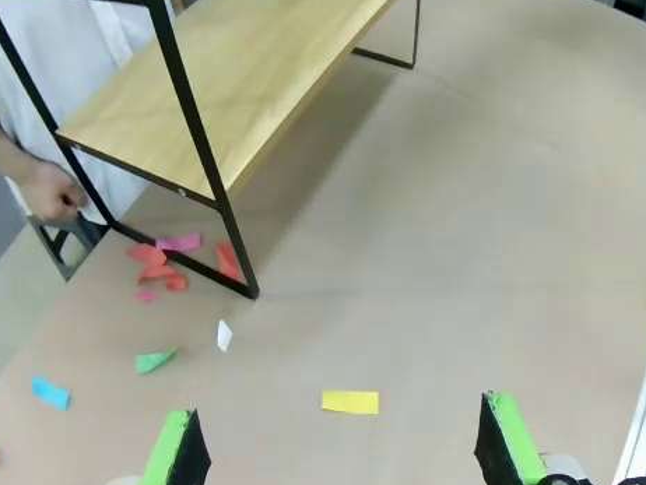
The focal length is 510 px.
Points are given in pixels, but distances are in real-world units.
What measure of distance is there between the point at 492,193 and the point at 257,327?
11.81 inches

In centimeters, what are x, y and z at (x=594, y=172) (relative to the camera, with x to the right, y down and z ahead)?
(33.8, -8.9, 56.8)

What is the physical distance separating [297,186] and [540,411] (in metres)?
0.353

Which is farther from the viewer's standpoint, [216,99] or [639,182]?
[639,182]

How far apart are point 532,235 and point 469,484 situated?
0.272 m

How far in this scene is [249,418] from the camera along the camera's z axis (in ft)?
1.435

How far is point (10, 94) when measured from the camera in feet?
1.944

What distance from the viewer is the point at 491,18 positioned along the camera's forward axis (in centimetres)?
74.9

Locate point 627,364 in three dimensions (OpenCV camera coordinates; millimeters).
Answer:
(307, 119, 439)

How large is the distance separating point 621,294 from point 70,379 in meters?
0.586

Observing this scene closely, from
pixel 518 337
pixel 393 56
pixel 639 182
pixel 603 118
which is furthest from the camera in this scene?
pixel 393 56

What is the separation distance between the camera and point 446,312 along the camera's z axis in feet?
1.585

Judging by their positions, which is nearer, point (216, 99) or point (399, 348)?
point (216, 99)

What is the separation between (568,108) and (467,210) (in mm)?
249

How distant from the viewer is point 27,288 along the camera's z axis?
5.030 ft

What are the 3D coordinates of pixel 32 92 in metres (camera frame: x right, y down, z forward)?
(-0.255, -0.135, 0.387)

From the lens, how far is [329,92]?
66.1 cm

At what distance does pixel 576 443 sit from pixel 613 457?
0.042 m

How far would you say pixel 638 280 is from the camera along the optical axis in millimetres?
486

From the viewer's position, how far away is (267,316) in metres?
0.492

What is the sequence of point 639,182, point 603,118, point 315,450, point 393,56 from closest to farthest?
point 315,450 < point 639,182 < point 603,118 < point 393,56

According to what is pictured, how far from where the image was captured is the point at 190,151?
0.398 metres

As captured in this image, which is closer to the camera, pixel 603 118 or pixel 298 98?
pixel 298 98
